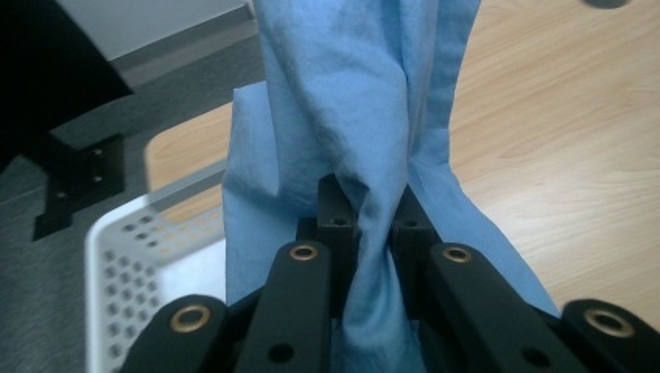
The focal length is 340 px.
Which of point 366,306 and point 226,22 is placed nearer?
point 366,306

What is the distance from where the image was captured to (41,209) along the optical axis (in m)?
1.22

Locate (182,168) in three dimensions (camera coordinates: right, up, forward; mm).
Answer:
(-160, 20, 367)

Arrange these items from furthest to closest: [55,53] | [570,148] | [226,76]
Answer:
[226,76] > [55,53] > [570,148]

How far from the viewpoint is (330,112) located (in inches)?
3.46

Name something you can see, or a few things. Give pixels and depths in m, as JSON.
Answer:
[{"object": "blue cloth", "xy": [366, 146], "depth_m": 0.085}]

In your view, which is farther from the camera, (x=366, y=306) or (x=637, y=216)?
(x=637, y=216)

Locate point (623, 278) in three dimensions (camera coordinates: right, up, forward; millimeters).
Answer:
(207, -65, 237)

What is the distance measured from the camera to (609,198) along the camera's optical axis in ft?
0.88

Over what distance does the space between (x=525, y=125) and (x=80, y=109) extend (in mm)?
1262

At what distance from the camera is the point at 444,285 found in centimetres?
6.6

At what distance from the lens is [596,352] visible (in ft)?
0.17

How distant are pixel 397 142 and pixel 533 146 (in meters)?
0.27

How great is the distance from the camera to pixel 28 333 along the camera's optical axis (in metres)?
0.98

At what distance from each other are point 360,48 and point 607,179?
0.947 feet

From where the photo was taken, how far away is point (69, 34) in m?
0.91

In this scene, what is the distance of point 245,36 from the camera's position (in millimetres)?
1543
